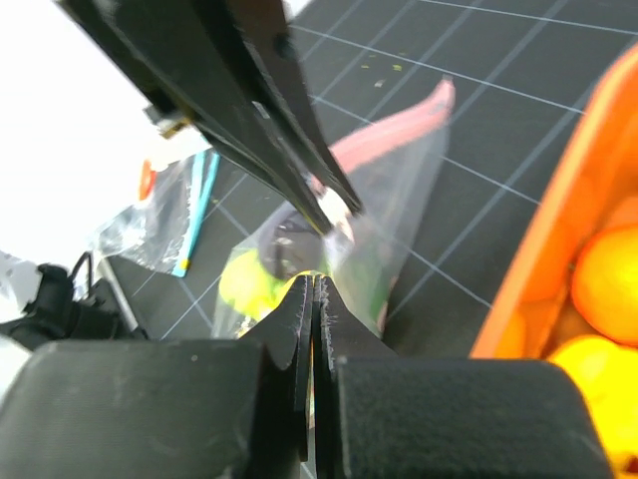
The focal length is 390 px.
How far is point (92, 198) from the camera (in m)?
0.723
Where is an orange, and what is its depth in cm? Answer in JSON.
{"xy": [605, 274], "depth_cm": 23.0}
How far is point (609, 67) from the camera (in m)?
0.396
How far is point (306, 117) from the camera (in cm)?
15.5
